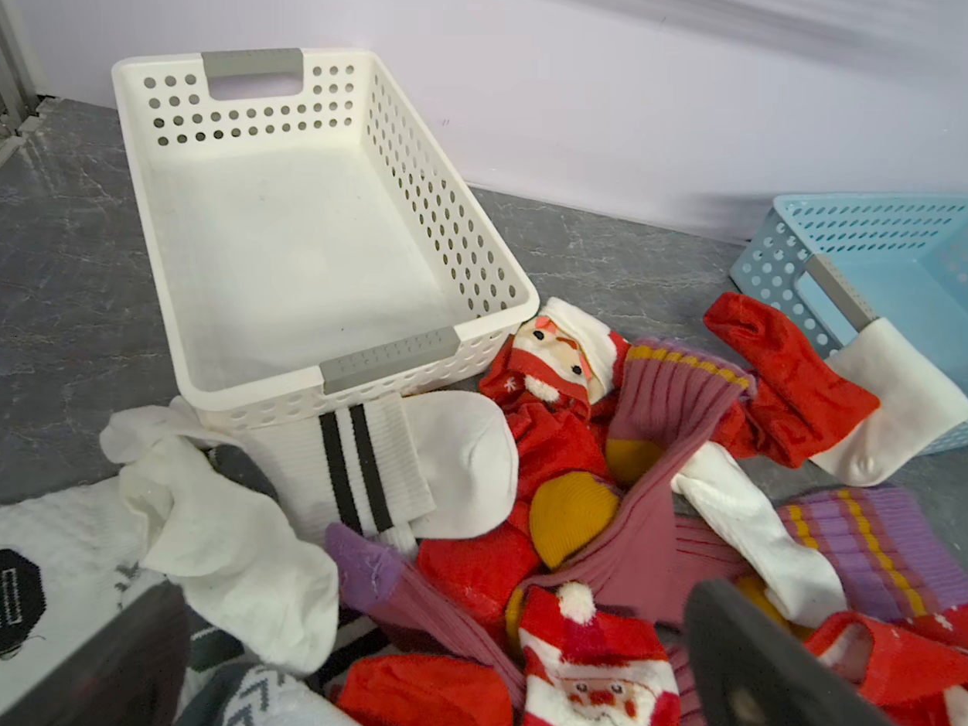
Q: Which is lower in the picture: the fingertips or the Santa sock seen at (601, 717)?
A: The Santa sock seen at (601, 717) is lower in the picture.
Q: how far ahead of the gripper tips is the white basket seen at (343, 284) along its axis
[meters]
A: Counting only the direction the gripper points, the white basket seen at (343, 284) is ahead of the jaw tips by 0.311 meters.
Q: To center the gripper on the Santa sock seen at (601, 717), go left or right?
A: Aligning the TCP with the Santa sock seen at (601, 717) requires a shift to the right.
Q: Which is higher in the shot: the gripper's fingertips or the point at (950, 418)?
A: In the shot, the point at (950, 418) appears higher than the gripper's fingertips.
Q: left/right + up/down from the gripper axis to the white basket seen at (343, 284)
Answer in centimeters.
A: The in-plane displacement from the gripper axis to the white basket seen at (343, 284) amounts to 6.2 centimeters left and 7.3 centimeters down.
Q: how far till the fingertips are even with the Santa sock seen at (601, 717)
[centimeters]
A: Looking down the gripper's axis, the fingertips are behind the Santa sock seen at (601, 717) by 6.8 centimeters.
